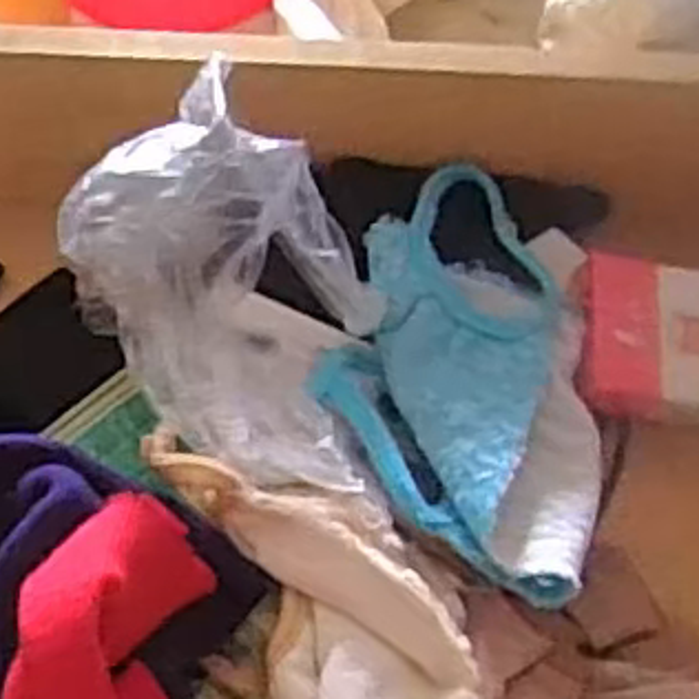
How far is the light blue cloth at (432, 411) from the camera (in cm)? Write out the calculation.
Opposite edges: (364, 232), (580, 588)
Physical size ≈ 16.1 cm
Size in the image = √((580 - 364)² + (588 - 232)²) = 416 px
Focal length ≈ 1320 px
Depth = focal length · physical size / size in the image = 1320 · 16.1 / 416 = 51.1 cm
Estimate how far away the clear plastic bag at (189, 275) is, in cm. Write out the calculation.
Opposite edges: (109, 150), (365, 489)
Physical size ≈ 15.5 cm
Size in the image = √((365 - 109)² + (489 - 150)²) = 425 px
Depth = focal length · physical size / size in the image = 1320 · 15.5 / 425 = 48.1 cm
